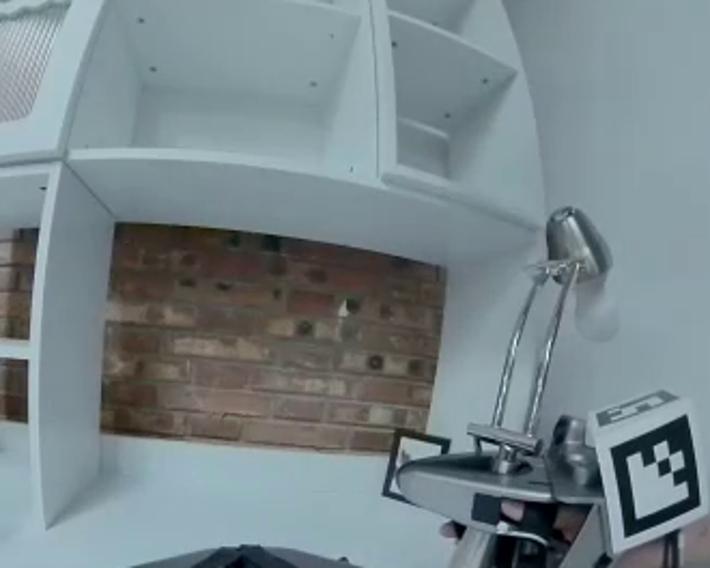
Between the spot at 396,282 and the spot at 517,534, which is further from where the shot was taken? the spot at 396,282
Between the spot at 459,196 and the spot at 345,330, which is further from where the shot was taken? the spot at 345,330
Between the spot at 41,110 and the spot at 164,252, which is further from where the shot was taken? the spot at 164,252
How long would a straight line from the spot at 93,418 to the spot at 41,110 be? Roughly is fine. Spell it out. forty-nine centimetres
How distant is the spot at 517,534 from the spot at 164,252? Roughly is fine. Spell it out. sixty-nine centimetres
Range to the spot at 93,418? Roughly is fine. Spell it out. forty centimetres
